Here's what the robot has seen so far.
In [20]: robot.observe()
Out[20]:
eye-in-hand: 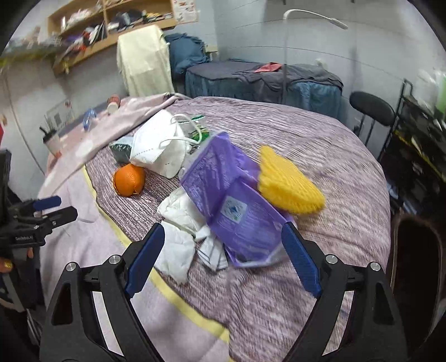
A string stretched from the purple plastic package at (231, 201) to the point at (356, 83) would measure 48.8 in.
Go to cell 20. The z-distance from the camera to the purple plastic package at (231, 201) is 6.1 in.
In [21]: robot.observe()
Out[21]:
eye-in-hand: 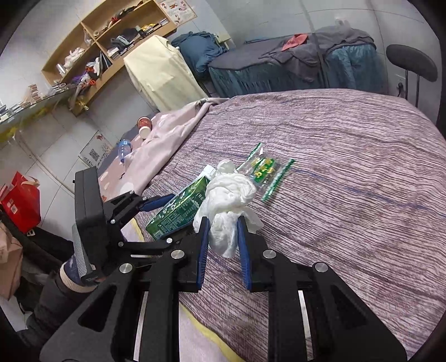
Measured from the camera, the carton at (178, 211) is 7.6 in away.
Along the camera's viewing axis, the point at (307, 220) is 7.3 in out.
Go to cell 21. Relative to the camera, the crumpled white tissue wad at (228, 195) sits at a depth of 4.9 in.
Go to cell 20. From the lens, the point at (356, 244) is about 5.3 in away.
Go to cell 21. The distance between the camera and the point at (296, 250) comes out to 7.1 in.
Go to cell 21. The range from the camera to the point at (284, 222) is 7.8 in.
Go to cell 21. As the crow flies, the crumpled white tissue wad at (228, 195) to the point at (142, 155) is 18.0 in.
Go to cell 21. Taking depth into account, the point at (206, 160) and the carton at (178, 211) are 8.1 in apart.
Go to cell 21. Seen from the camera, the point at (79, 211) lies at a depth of 3.9 in.
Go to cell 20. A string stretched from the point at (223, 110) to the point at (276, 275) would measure 16.2 in.
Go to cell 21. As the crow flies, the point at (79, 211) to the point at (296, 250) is 8.8 in.
